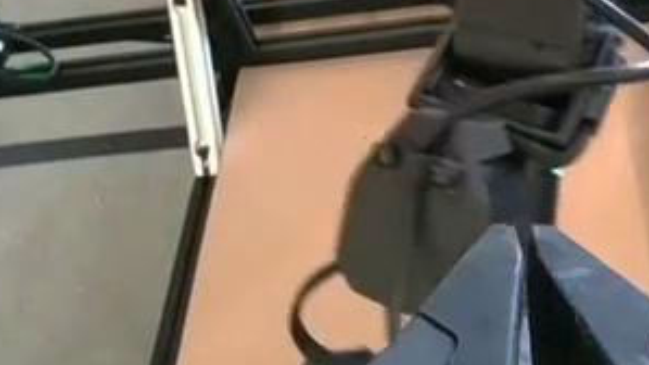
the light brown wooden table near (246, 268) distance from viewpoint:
52.6cm.
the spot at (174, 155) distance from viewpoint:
61.9cm.
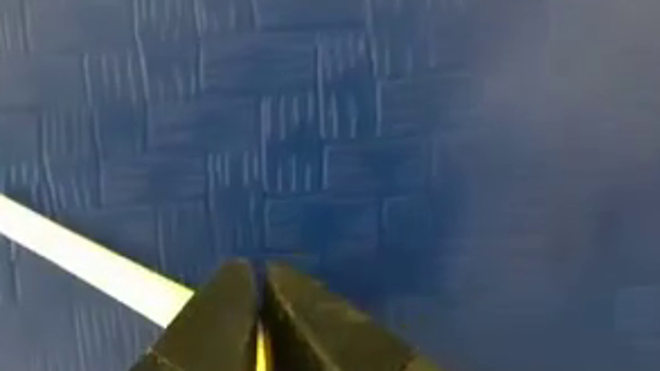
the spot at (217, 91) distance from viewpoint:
10.0cm.
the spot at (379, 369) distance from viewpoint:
7.2cm.
